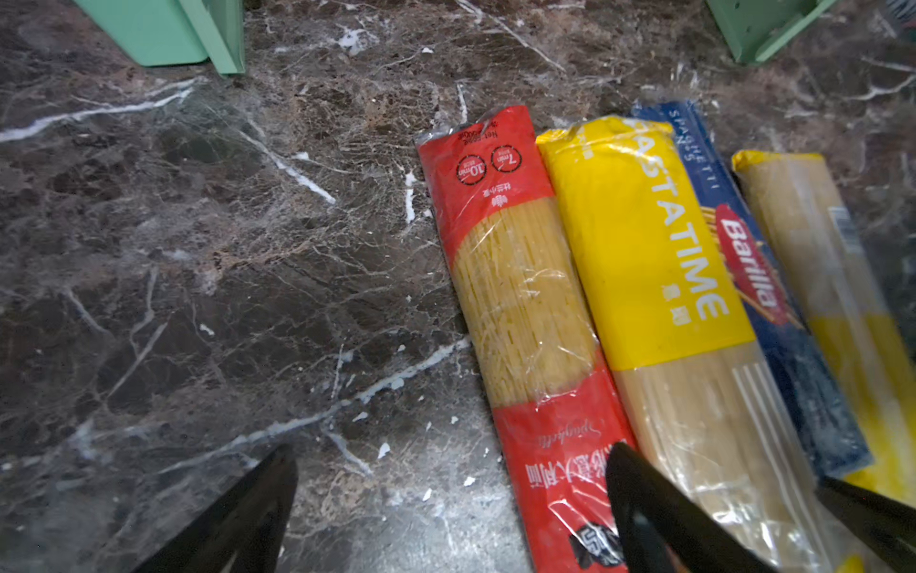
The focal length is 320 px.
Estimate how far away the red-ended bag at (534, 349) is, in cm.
19.6
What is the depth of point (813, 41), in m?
0.378
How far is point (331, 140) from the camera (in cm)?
24.3
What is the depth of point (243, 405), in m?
0.188
